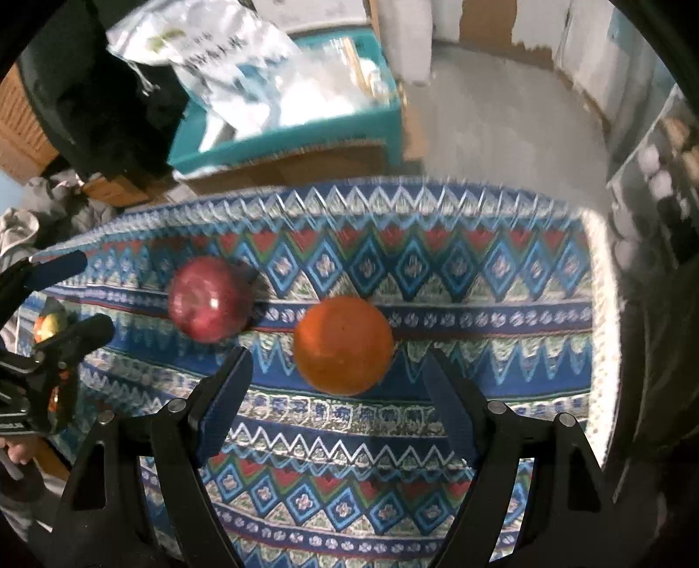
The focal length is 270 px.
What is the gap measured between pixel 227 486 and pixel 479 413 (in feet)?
0.77

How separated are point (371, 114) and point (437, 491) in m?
0.39

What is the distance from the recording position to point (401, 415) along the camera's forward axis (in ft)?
0.60

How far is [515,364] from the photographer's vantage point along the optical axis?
0.555 ft

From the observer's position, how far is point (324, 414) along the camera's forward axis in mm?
193

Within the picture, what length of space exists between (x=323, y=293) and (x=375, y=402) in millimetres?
95

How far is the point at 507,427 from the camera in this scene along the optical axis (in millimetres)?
61

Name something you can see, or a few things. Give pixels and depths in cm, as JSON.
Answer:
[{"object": "blue patterned tablecloth", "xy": [393, 472], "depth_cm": 16.8}, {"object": "round orange fruit", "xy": [343, 345], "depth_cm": 15.4}]

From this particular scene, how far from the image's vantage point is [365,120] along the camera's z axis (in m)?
0.29

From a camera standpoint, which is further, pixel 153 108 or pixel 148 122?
pixel 148 122

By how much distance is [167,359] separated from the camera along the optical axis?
0.745 feet

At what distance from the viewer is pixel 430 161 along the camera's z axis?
2.146ft

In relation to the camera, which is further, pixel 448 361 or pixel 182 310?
pixel 182 310

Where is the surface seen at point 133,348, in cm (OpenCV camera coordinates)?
(-23.0, 7.4, 23.1)

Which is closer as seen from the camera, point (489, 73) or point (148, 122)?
point (148, 122)

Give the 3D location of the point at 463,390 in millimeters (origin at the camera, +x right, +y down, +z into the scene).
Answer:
(43, 37, 81)

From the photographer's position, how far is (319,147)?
12.99 inches

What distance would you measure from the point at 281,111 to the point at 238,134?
0.264 ft
